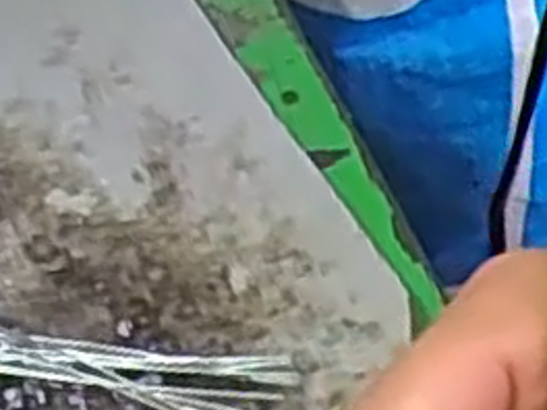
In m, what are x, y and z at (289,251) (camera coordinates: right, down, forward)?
(0.004, 0.011, 0.326)

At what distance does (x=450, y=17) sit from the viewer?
67.7 cm

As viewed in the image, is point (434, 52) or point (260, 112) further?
point (434, 52)

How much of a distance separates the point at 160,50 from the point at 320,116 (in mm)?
50

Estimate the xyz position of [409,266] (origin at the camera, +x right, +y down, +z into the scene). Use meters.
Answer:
(0.032, 0.015, 0.328)

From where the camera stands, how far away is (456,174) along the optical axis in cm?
74.5

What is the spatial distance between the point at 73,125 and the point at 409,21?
1.076 ft

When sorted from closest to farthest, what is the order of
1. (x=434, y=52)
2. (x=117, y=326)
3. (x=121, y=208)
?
(x=117, y=326)
(x=121, y=208)
(x=434, y=52)

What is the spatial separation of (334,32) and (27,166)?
32.8 centimetres

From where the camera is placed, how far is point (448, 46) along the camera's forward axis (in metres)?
0.680

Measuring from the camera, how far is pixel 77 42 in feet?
1.324

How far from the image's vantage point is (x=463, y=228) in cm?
77.5

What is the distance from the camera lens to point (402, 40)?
0.679m

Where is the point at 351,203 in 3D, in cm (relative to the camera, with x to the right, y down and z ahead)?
(2.0, 0.0, 34.9)

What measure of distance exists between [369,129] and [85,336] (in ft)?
1.385

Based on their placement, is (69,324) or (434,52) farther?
(434,52)

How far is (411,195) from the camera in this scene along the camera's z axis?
0.761 metres

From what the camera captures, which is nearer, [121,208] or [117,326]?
[117,326]

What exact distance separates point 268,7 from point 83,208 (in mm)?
105

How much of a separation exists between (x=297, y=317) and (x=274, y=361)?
0.015 m

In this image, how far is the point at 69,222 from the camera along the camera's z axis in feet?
1.134

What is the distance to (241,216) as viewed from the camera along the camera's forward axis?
1.104 ft

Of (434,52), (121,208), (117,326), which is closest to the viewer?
(117,326)
